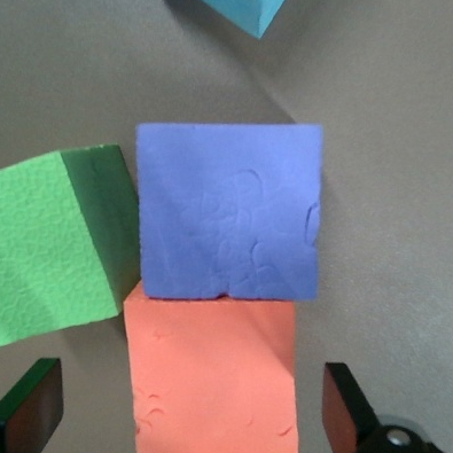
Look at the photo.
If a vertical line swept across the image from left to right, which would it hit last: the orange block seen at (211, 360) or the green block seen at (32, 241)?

The orange block

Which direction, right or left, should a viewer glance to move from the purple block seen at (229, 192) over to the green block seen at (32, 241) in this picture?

Left

